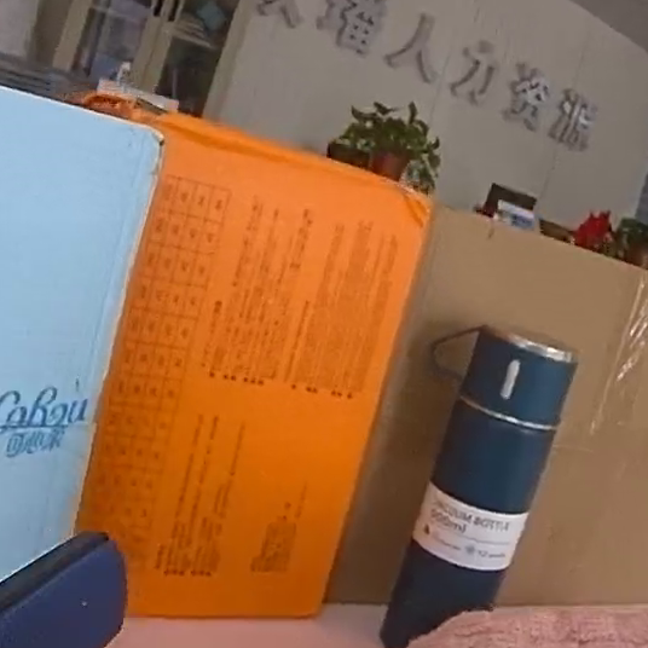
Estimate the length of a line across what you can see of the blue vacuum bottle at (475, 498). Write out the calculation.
True span ≈ 6.3 cm
Edges: (429, 483), (526, 515)
Apparent span = sqrt((526 - 429)^2 + (515 - 483)^2) = 102 px
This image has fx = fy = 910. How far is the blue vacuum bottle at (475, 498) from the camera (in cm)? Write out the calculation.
Distance = focal length * true span / apparent span = 910 * 6.3 / 102 = 56.2 cm
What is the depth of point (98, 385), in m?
0.40
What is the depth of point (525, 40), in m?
5.38
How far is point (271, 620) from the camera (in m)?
0.55
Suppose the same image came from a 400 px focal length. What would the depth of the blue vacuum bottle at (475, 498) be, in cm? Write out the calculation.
Distance = focal length * true span / apparent span = 400 * 6.3 / 102 = 24.7 cm
